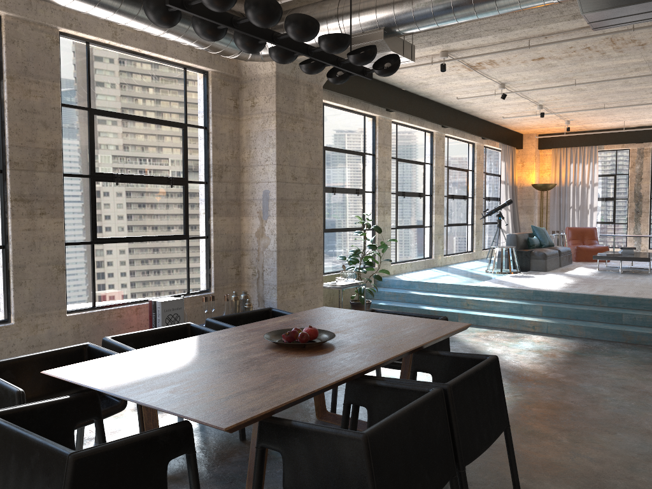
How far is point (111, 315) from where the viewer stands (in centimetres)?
546

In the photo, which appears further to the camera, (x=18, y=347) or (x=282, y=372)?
(x=18, y=347)

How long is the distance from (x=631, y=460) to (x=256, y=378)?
8.19 ft

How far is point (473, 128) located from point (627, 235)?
16.2ft

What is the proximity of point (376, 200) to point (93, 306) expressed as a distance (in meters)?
5.32

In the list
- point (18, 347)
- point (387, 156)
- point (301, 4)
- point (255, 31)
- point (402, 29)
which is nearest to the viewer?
point (255, 31)

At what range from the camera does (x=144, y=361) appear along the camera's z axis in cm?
300

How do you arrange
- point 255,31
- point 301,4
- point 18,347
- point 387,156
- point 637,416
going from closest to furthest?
1. point 255,31
2. point 637,416
3. point 18,347
4. point 301,4
5. point 387,156

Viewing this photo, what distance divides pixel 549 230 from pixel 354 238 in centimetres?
831

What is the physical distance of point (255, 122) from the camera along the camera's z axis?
665cm

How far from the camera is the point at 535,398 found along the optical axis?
4.70 metres

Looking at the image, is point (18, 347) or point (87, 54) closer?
point (18, 347)

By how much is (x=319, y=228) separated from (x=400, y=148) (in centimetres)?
368

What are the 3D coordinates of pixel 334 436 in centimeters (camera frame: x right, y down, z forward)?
(3, 72, 212)

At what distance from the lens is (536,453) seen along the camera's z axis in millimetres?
3629

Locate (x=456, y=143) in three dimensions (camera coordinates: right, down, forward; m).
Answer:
(2.85, -2.20, 12.30)

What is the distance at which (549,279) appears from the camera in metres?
9.19

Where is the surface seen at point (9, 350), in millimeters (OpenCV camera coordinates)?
(-2629, 882, 4695)

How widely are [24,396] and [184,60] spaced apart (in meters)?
4.25

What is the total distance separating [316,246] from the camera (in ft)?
23.5

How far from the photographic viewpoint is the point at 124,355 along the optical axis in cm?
312

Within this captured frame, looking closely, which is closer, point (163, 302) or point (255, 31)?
point (255, 31)

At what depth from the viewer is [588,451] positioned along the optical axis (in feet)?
12.0
